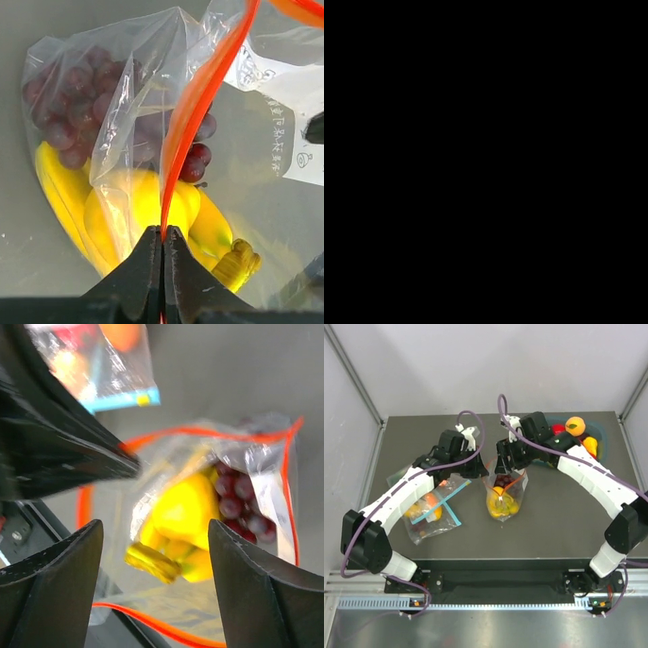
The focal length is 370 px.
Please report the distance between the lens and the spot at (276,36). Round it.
42 centimeters.
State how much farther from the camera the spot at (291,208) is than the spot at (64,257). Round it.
14 centimeters.
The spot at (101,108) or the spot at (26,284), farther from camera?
The spot at (26,284).
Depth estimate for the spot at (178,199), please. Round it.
26 centimeters.
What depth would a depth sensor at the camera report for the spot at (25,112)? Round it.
29 centimeters.
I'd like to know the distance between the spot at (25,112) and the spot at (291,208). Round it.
32 centimeters.
